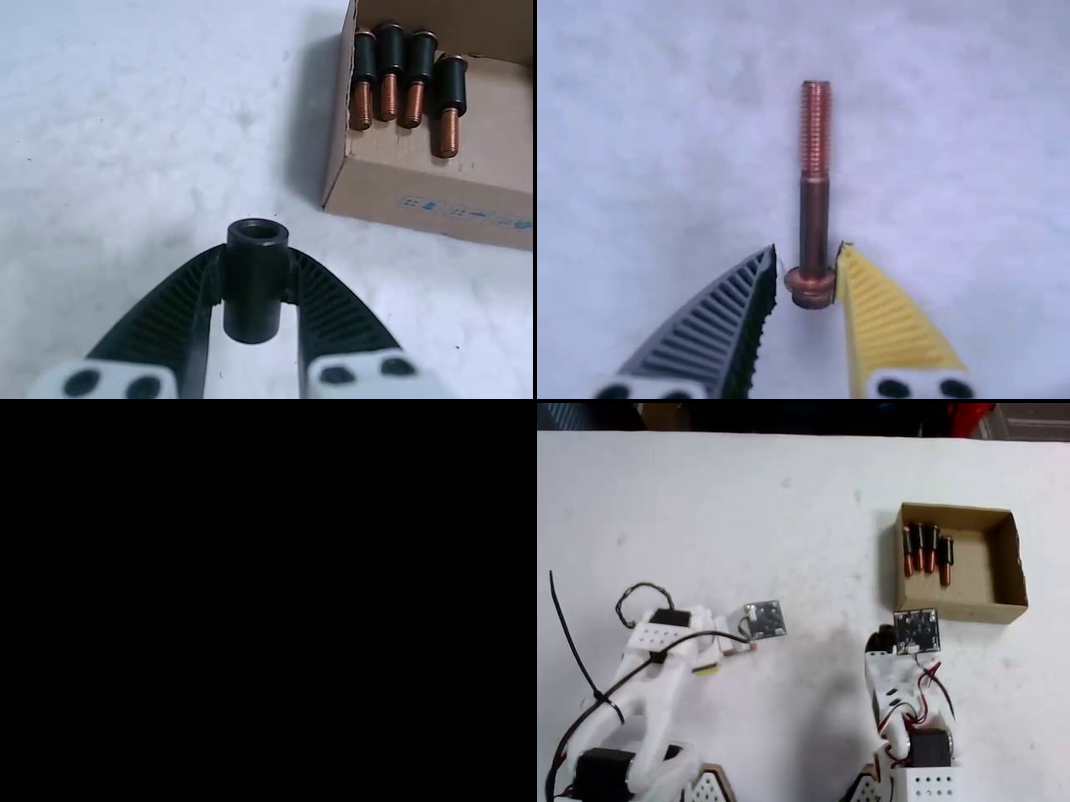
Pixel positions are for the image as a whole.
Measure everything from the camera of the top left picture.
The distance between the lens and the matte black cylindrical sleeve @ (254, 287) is 0.12 m.
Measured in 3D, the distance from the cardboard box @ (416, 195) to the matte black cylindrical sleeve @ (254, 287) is 0.09 m.
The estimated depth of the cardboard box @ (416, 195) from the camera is 0.17 m.
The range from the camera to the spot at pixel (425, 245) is 0.20 m.
